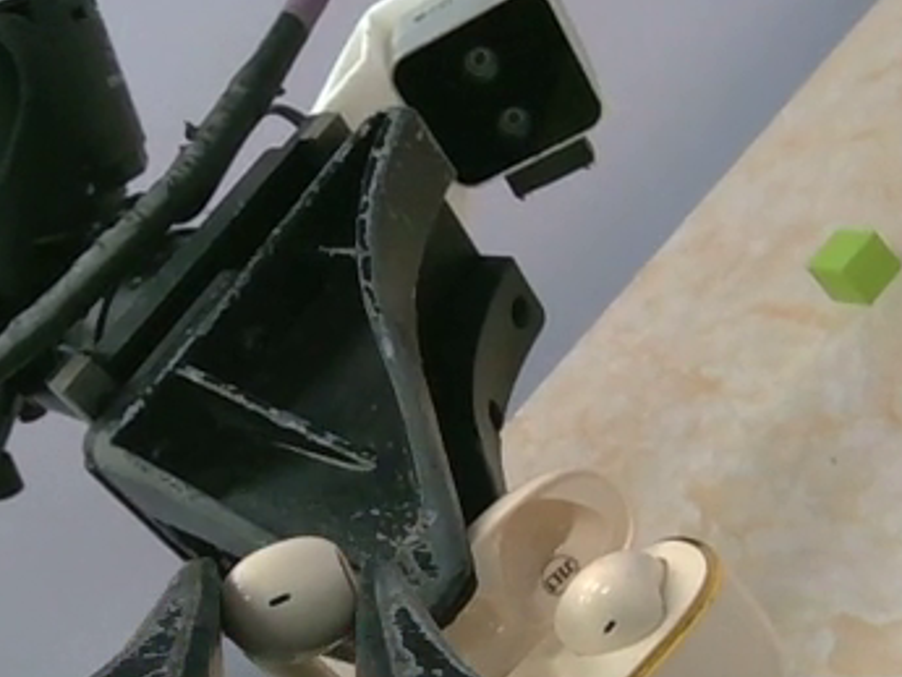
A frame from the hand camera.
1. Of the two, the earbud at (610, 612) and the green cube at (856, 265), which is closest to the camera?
The earbud
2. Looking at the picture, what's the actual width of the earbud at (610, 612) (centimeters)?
Around 1.5 cm
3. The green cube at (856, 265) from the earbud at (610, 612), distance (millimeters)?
Around 425 mm
